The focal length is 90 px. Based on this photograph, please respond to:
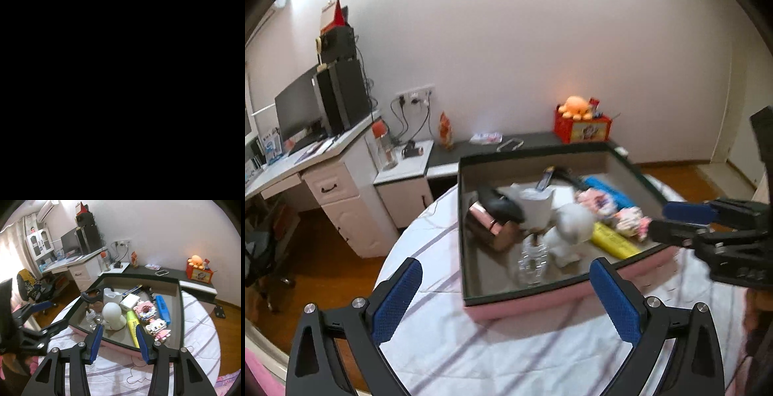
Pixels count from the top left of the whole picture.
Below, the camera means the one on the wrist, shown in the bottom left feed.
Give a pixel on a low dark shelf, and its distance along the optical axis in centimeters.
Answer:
(173, 272), 94.5 centimeters

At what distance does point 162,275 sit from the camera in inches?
36.07

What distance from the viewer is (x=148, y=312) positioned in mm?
220

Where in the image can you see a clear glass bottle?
(93, 317)

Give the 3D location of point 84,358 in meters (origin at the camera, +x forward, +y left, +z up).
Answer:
(0.064, 0.029, -0.046)

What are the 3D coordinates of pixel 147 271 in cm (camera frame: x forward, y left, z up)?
(103.5, -34.2, 37.9)

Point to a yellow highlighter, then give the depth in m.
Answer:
(132, 325), 0.210 m

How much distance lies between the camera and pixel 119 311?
0.632 feet

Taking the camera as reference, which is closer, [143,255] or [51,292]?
[143,255]

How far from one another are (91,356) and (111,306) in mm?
131

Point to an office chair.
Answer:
[30,286]

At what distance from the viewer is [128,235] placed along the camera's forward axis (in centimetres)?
95.2

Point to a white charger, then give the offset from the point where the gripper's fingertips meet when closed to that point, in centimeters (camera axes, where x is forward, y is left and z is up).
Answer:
[129,301], offset (12.7, -2.9, 4.2)

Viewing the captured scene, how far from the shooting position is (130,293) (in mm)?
277

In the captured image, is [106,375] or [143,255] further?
[143,255]

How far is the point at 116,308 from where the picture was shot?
0.627ft

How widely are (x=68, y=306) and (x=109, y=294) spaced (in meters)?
0.199

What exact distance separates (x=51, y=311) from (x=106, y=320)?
1907 millimetres

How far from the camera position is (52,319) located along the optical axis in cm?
135.8

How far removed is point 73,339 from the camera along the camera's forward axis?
0.748ft

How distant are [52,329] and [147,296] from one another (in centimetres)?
27.1

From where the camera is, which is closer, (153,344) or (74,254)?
(153,344)

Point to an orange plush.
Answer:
(196, 261)
